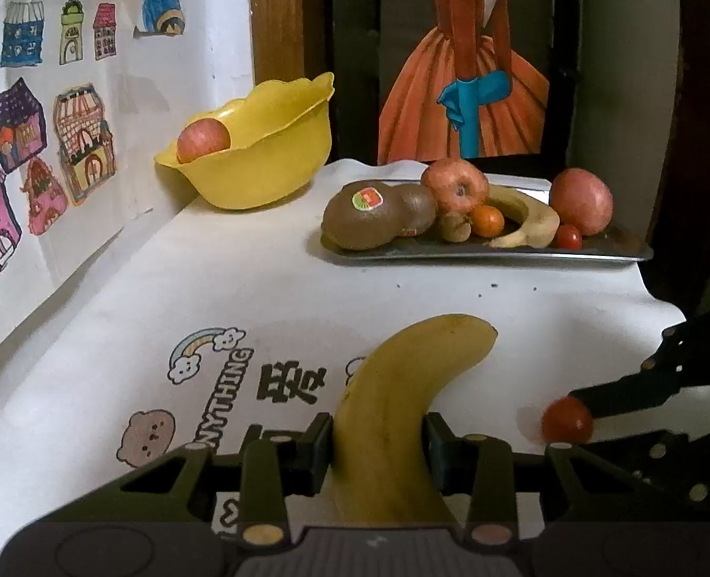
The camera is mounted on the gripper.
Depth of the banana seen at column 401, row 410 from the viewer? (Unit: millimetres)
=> 139
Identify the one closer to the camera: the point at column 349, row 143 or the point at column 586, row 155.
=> point at column 349, row 143
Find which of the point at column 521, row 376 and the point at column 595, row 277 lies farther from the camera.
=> point at column 595, row 277
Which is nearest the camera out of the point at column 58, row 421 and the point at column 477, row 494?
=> point at column 477, row 494
